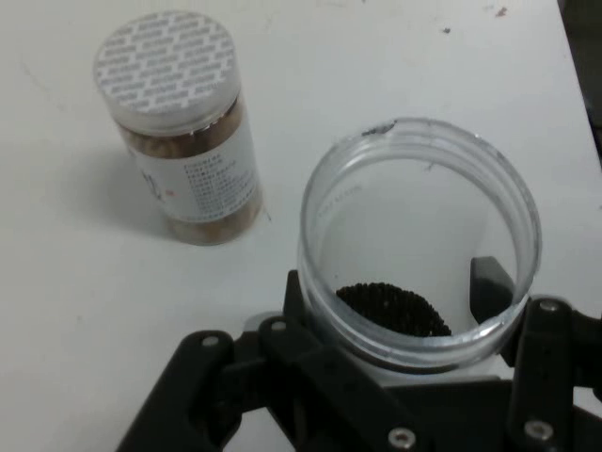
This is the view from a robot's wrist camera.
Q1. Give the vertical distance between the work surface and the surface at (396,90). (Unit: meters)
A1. 0.000 meters

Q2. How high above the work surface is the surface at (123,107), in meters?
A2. 0.117 meters

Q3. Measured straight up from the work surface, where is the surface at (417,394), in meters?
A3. 0.181 meters

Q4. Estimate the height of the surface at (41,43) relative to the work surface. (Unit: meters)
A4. 0.000 meters

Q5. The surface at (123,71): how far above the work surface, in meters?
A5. 0.118 meters

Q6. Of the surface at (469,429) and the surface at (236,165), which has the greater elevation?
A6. the surface at (469,429)

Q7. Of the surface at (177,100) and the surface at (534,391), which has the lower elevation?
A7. the surface at (177,100)

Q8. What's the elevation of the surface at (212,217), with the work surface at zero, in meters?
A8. 0.031 meters

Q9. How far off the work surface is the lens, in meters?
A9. 0.299 meters

